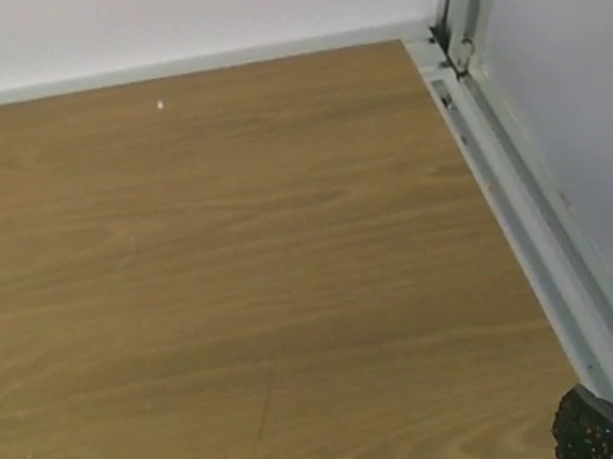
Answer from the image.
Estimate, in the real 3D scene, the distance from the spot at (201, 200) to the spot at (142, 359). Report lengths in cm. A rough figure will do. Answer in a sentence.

A straight line from the spot at (201, 200) to the spot at (142, 359) would be 11 centimeters long.

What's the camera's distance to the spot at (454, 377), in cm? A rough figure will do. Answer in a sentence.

From the look of it, the spot at (454, 377) is 34 centimeters from the camera.

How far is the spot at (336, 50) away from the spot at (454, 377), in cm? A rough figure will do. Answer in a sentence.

The distance of the spot at (336, 50) from the spot at (454, 377) is about 26 centimeters.

